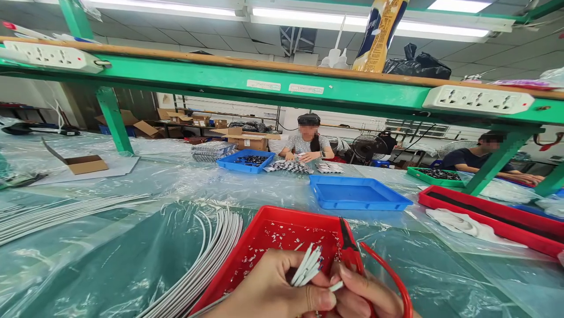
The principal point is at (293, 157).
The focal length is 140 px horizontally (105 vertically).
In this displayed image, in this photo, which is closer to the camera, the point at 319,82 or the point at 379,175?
the point at 319,82

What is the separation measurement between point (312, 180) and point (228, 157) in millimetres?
575

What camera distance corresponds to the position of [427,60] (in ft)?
1.06

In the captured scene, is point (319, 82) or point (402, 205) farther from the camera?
point (402, 205)

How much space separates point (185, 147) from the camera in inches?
41.27

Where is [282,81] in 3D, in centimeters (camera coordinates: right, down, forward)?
(-2.3, -21.8, 29.8)

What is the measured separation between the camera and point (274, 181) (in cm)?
68.5

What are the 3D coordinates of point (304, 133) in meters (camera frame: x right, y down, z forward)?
(0.100, -0.277, 1.161)

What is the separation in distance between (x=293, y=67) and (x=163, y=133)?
4.11m

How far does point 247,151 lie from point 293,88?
0.84 metres

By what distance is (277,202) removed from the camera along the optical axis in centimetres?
50.4

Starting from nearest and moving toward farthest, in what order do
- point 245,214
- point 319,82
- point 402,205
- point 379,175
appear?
point 319,82
point 245,214
point 402,205
point 379,175

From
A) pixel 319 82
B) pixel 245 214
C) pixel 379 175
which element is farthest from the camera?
pixel 379 175

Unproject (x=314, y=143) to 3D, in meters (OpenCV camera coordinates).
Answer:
(0.194, -0.177, 1.227)

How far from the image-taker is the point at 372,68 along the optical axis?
287mm

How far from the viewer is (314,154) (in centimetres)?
81.9

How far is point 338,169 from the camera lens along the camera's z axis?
95.9 cm

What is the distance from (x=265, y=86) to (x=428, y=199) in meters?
0.88

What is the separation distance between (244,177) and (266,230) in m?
0.39

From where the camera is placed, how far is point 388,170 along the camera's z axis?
111.9 cm

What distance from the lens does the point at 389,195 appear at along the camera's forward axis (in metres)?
0.64

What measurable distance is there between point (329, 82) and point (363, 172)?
2.839 feet
